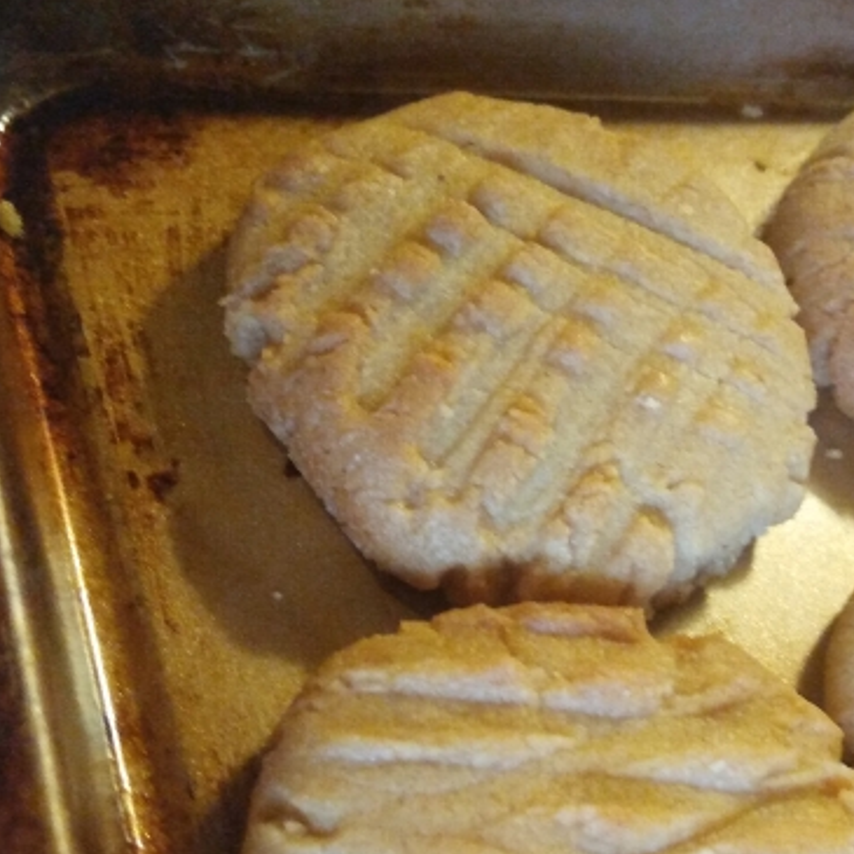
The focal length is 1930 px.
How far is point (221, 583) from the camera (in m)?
0.203
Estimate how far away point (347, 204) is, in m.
0.209
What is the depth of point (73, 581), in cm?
20.0
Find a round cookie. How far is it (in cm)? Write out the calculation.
Position in the image: (520, 352)
Endpoints: (244, 216), (801, 497)
Size in pixels = √((801 - 244)² + (497 - 216)²) = 624 px
Actual size ≈ 6.6 cm
Distance from the camera = focal length × actual size / size in pixels = 1930 × 6.6 / 624 = 20.4 cm
